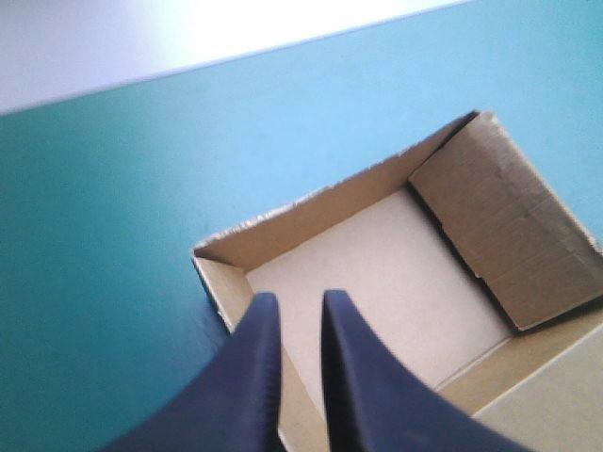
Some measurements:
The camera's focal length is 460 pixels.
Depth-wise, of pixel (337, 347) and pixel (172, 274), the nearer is pixel (337, 347).
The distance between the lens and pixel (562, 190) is 51.6 cm.
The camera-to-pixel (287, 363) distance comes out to 39.0 cm.
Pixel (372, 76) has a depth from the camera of 55.7 cm.
